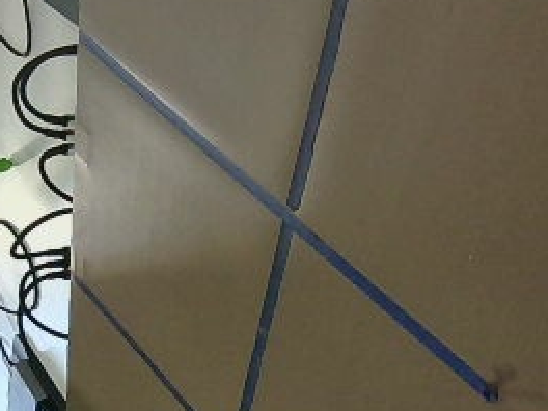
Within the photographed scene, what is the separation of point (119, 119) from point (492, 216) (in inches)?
12.77

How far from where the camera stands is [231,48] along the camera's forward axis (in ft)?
1.876

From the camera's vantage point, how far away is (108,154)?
0.727m

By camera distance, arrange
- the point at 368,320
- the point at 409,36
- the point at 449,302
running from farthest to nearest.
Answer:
the point at 368,320 > the point at 449,302 > the point at 409,36

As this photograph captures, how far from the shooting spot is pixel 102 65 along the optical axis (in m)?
0.694

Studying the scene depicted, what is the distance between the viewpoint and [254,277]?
2.052ft

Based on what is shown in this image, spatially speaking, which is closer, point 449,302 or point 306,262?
point 449,302

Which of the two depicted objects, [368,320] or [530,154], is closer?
[530,154]

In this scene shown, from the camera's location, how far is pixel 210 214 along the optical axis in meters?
0.644

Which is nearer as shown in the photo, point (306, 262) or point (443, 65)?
point (443, 65)

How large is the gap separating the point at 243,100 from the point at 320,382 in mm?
181

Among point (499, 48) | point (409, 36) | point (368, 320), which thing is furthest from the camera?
point (368, 320)

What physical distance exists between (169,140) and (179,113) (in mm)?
26

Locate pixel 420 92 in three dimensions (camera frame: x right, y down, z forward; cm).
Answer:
(6.7, -5.2, 47.1)

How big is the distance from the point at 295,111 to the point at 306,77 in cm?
2.2

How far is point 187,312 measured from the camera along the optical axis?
70.9cm

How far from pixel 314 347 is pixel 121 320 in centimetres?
25.5

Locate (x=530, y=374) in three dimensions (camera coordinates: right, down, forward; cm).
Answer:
(11.9, 8.0, 47.3)

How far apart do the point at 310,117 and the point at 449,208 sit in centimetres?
9.9

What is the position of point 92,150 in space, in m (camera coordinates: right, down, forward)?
(-0.141, -0.043, 0.746)

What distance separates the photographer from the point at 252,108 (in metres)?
0.574

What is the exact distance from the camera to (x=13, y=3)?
3.060 feet

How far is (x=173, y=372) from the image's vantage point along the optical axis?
0.757 m
